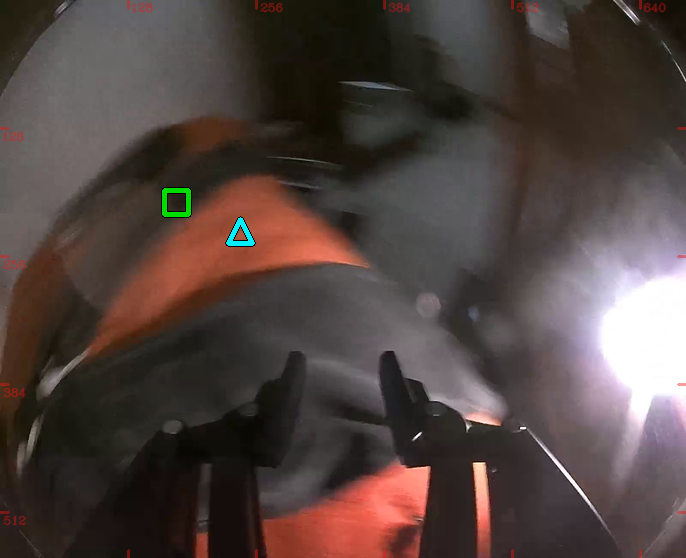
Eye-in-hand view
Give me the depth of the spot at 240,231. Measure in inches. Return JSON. {"estimate_in": 13.8}
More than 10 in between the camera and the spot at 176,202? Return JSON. {"estimate": true}
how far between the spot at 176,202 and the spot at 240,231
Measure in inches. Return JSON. {"estimate_in": 8.9}
